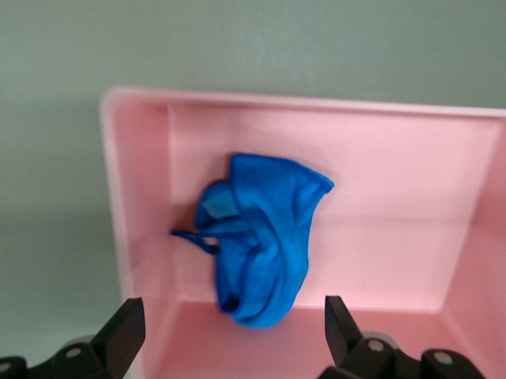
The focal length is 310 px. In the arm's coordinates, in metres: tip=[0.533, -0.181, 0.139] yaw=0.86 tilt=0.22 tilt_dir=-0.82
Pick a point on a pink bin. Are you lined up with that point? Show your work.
Pink bin: at (408, 242)
Where the gripper would land: (244, 213)
Gap right in the picture ≈ 0.167 m
Gap up in the picture ≈ -0.045 m
Picture right, in the arm's axes = (cos(yaw), sin(yaw)) = (cos(0.86), sin(0.86)) = (0.652, 0.758)
Picture up, in the arm's axes = (-sin(yaw), cos(yaw)) = (-0.758, 0.652)
Move = gap right × picture right + gap up × picture up = 0.167 × (0.652, 0.758) + (-0.045) × (-0.758, 0.652) = (0.143, 0.097) m
Target = tip + move = (0.533, -0.181) + (0.143, 0.097) = (0.676, -0.084) m
Length of the move = √(0.143² + 0.097²) = 0.173 m
Lined up (within 0.02 m)? 0.173 ≥ 0.02, so no
